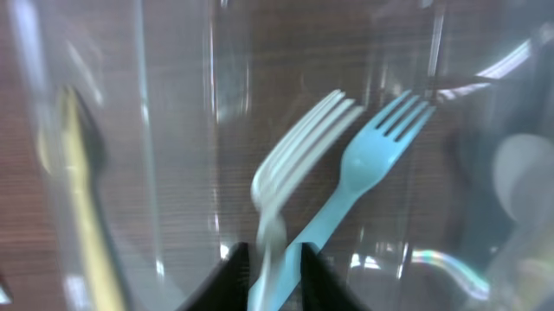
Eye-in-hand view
> Which is nearer to us in this shot, the surface at (437, 95) or the surface at (348, 251)?
the surface at (437, 95)
> Tell me the distance from the viewpoint to the surface at (119, 189).
approximately 16.9 cm
> What distance is the surface at (114, 210) from the camera at?
approximately 17.2 cm
> camera to the surface at (480, 118) longer than camera to the surface at (495, 291)? Return a boolean.
false
> Give me the depth of the surface at (260, 218).
approximately 17.0 cm
> dist the surface at (480, 118) to the surface at (260, 218)?
approximately 13.6 cm
> Between the surface at (495, 291) and the surface at (348, 251), what's the distance?
approximately 10.0 cm
